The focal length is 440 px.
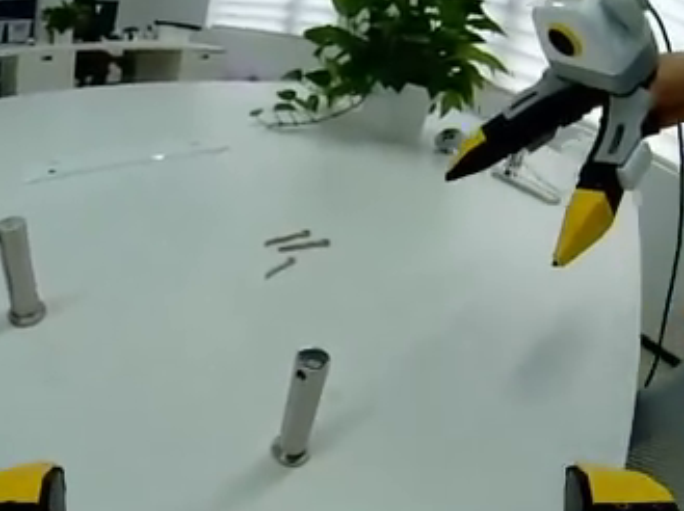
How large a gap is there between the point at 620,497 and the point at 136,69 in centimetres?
401.6

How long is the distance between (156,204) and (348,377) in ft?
0.862

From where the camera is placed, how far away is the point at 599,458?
0.750 ft

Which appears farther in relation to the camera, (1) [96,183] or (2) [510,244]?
(2) [510,244]

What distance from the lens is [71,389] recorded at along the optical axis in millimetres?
188

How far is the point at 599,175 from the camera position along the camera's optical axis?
22.8 centimetres

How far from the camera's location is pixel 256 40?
3.360 meters

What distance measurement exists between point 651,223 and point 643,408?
7.083ft

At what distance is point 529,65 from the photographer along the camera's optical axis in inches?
84.56

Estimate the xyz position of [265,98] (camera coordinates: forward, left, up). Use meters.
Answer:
(1.077, 0.192, 0.408)

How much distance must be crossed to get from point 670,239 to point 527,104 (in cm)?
224.9

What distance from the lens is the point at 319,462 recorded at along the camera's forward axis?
0.635ft

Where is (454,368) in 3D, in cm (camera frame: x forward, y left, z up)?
(28.2, -7.6, -7.5)

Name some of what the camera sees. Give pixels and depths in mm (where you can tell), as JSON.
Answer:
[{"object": "cotter pins", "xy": [290, 248], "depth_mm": 375}, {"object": "thin dark cable", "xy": [676, 260]}]

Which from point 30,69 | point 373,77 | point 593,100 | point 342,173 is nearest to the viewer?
point 593,100

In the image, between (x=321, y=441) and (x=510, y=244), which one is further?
(x=510, y=244)

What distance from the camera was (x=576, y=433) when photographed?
0.808ft

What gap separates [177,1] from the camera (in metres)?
3.913
